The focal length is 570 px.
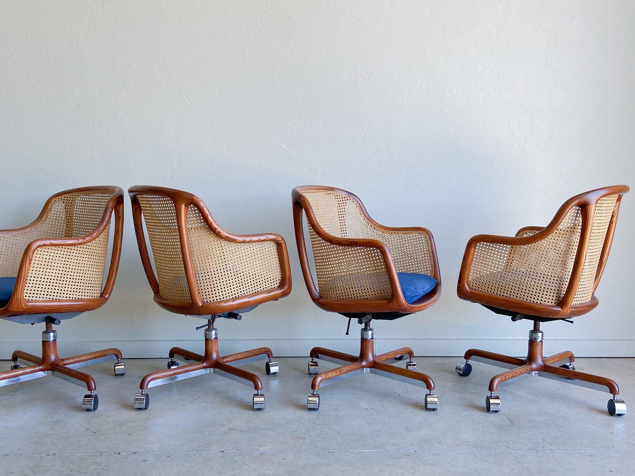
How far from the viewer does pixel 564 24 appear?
3.27m

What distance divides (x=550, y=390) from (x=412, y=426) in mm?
853

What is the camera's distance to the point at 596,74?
3297mm

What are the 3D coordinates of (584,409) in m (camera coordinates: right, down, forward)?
(1.15, 0.74, 2.52)

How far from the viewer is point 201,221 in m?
2.45

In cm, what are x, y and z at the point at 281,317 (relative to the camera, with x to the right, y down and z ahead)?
(-21, 46, 334)

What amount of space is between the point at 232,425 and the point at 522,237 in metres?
1.49

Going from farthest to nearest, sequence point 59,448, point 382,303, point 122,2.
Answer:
point 122,2
point 382,303
point 59,448

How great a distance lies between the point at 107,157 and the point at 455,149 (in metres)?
1.99

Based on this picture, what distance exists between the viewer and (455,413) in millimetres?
2464

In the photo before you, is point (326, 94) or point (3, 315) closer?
point (3, 315)

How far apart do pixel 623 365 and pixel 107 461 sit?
8.95 ft

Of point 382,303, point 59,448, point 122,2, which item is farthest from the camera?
point 122,2

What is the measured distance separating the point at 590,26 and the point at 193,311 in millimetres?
2680

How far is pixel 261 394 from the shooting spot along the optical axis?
2.48 m

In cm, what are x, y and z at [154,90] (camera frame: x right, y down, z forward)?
(-92, -83, 320)

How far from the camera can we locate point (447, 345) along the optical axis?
337cm

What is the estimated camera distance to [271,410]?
8.13 feet

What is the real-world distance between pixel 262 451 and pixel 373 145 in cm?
186

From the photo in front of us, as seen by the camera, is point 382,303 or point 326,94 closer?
point 382,303

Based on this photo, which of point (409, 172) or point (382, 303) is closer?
point (382, 303)

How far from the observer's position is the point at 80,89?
3.17 meters

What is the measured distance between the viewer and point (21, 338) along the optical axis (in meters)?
3.22
